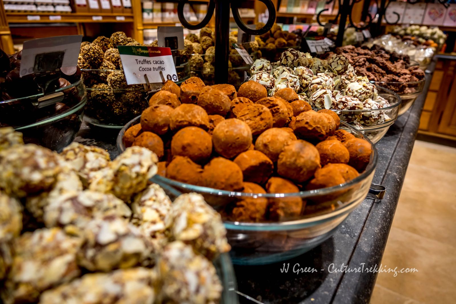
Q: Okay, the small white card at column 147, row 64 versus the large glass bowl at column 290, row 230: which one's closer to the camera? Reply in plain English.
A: Between the small white card at column 147, row 64 and the large glass bowl at column 290, row 230, the one more in the foreground is the large glass bowl.
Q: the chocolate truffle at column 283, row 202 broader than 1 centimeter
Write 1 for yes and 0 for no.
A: 1
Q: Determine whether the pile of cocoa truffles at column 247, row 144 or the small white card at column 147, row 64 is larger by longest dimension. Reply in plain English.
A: Of the pile of cocoa truffles at column 247, row 144 and the small white card at column 147, row 64, the object with the longer maximum extent is the pile of cocoa truffles.
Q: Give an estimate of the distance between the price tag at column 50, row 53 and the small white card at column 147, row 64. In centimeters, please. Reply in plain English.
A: The direct distance between the price tag at column 50, row 53 and the small white card at column 147, row 64 works out to 14.2 centimeters.
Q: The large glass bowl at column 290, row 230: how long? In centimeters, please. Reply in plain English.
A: At its longest, the large glass bowl at column 290, row 230 measures roughly 24.8 centimeters.
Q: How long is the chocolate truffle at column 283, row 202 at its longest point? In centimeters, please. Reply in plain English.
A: Measured end to end, the chocolate truffle at column 283, row 202 is approximately 4.2 centimeters.
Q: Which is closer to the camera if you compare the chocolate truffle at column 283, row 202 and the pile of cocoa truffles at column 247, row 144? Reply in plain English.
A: The chocolate truffle at column 283, row 202 and the pile of cocoa truffles at column 247, row 144 differ in depth, and the closer of them is the chocolate truffle.
